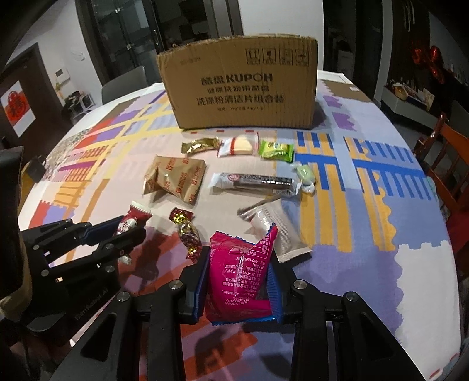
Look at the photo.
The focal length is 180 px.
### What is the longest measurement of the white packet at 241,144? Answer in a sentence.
Measured along its longest side, the white packet at 241,144 is about 2 inches.

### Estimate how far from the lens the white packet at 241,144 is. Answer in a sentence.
The camera is separated from the white packet at 241,144 by 10 inches.

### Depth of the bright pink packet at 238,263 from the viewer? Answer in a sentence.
The distance between the lens and the bright pink packet at 238,263 is 4 inches.

